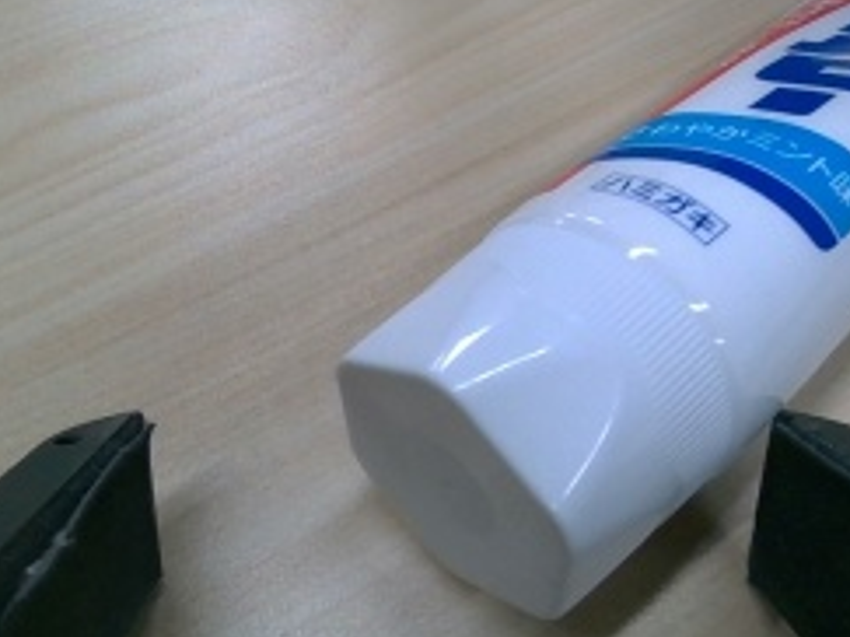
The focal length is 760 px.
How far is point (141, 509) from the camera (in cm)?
8.7
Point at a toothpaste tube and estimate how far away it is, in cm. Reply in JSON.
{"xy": [585, 369], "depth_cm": 7.7}
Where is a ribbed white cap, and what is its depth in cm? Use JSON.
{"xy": [533, 390], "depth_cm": 7.6}
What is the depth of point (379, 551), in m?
0.11
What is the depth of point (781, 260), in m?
0.09
